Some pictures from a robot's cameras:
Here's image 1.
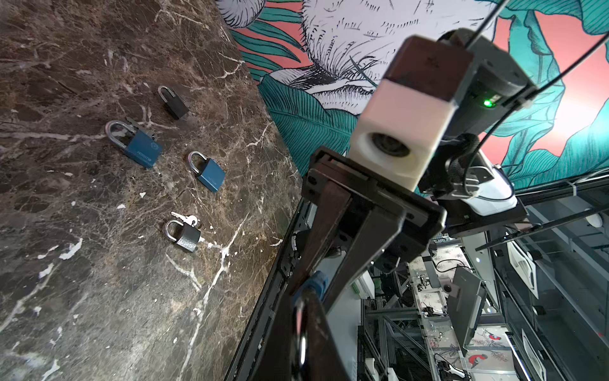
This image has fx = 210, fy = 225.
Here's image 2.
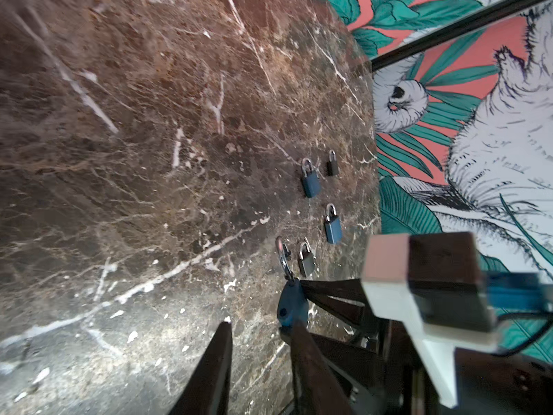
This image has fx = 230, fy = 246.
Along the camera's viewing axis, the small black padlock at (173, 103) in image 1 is 13.6 inches out.
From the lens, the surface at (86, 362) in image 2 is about 6.3 inches away.
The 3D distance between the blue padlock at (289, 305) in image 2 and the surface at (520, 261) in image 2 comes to 28.9 inches.
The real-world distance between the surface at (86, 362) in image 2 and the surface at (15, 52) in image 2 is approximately 8.0 inches.
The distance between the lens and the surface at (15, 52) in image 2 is 5.3 inches.
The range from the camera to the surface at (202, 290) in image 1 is 12.3 inches.
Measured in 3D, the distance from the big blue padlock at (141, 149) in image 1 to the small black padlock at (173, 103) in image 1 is 4.1 inches.
